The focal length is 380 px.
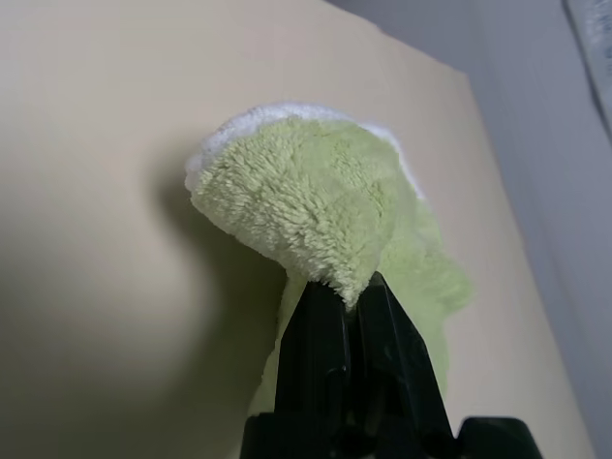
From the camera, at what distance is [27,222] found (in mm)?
135

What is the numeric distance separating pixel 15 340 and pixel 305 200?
10.5 cm

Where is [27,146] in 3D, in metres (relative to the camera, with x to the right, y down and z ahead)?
(-0.105, -0.031, 0.143)

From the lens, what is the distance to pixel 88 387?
0.13 metres

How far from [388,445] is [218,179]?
0.08 meters

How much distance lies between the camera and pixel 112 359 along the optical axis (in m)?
0.14

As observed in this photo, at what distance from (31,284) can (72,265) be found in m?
0.01

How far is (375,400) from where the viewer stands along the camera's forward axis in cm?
7.8

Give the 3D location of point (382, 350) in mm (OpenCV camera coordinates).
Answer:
(16, 26, 82)

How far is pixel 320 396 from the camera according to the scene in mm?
73

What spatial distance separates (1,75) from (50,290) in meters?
0.08

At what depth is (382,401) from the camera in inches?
3.01

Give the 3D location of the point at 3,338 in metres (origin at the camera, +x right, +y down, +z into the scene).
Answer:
(-0.096, 0.035, 0.120)

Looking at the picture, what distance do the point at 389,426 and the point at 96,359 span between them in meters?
0.12

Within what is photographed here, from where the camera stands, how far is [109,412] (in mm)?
137

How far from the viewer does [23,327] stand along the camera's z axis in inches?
4.91

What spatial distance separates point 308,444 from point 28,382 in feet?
0.36

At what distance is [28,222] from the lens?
5.32 inches
